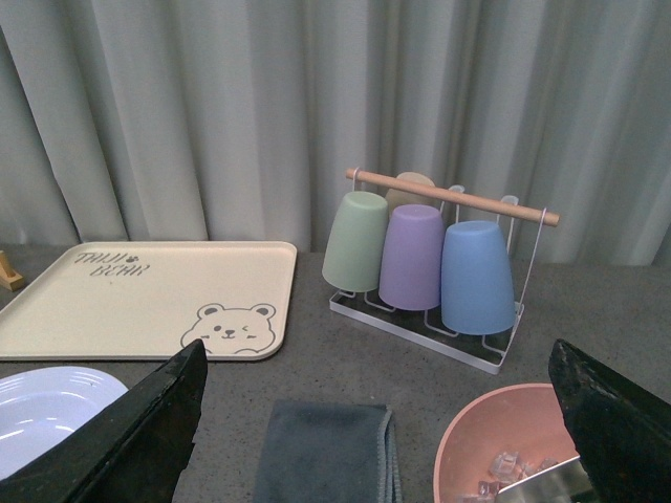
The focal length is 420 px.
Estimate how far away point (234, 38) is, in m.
0.543
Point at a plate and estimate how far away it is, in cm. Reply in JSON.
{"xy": [45, 402], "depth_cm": 41.5}
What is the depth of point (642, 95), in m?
0.583
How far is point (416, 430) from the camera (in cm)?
40.6
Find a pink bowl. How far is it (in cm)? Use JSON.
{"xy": [518, 418], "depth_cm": 33.4}
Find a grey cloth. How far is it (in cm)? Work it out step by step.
Position in the image: (329, 453)
Endpoints: (262, 451), (395, 451)
Size in pixels = 395 - 262 = 133 px
True size ≈ 12.1 cm
Depth = focal length * true size / size in pixels = 420 * 12.1 / 133 = 38.2 cm
